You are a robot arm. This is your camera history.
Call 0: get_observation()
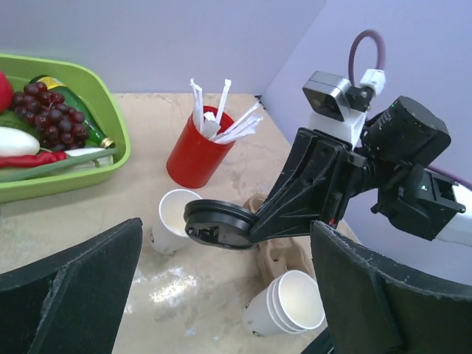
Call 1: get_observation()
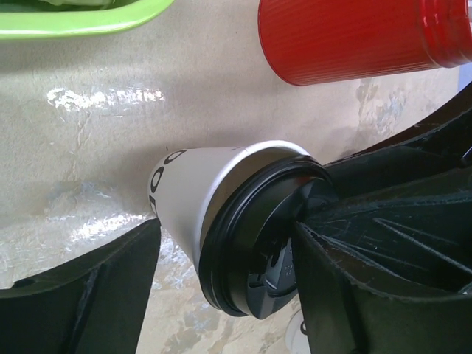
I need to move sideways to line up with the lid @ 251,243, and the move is 0.5 inches to the right.
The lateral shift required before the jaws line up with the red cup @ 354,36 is 3.4 inches to the right.
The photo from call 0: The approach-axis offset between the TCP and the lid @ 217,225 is 2.9 inches.
